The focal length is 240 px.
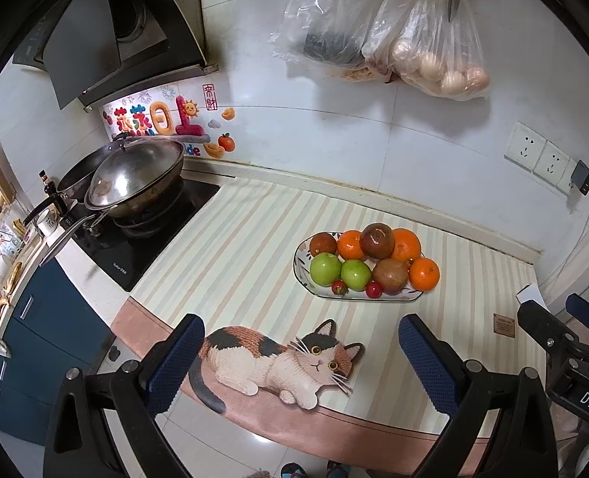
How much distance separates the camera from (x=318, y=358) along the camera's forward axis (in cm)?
35.2

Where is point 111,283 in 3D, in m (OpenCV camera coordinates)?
(-0.455, 0.107, 0.453)

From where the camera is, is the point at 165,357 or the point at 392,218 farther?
the point at 392,218

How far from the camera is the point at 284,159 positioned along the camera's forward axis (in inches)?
23.96

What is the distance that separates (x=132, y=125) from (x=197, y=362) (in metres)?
0.924

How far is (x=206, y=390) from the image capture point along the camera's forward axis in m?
0.313

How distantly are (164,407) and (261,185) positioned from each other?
645 millimetres

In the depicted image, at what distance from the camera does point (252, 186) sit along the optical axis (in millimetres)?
667

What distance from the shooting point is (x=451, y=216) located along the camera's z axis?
50.1 centimetres

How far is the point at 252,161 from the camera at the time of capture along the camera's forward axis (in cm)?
65.5

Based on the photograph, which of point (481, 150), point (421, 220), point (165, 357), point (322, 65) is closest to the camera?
point (165, 357)

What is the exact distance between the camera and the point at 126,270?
478 mm

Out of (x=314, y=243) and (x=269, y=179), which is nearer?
(x=314, y=243)

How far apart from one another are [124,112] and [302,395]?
3.642ft

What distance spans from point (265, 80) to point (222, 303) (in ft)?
1.609

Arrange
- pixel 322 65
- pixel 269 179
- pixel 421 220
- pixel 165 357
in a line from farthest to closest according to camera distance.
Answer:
pixel 269 179 > pixel 421 220 > pixel 322 65 > pixel 165 357

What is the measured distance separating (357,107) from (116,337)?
165.6 centimetres

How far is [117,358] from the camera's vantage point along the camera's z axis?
99.1 cm

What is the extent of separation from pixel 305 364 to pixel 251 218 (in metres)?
0.364

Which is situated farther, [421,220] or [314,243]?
[421,220]

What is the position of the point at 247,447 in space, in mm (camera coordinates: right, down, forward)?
(-217, 931, 742)

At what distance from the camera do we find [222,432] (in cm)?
78.4

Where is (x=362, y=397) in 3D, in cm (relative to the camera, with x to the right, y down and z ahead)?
(10.5, 24.7, 30.0)
